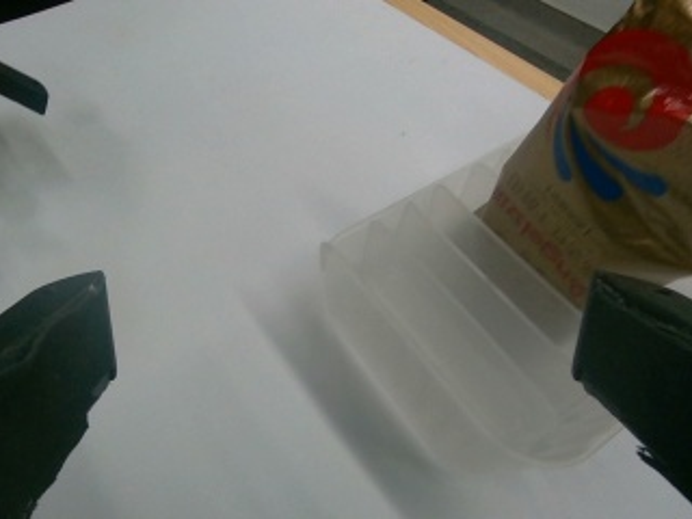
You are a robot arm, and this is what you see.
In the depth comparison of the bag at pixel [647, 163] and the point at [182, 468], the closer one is the bag at pixel [647, 163].
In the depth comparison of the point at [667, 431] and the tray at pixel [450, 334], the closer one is the point at [667, 431].
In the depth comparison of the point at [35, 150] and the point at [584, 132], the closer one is the point at [584, 132].
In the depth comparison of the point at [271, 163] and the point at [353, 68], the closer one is the point at [271, 163].
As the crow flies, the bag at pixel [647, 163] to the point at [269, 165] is 0.25 m.
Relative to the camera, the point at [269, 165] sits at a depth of 0.36 m.
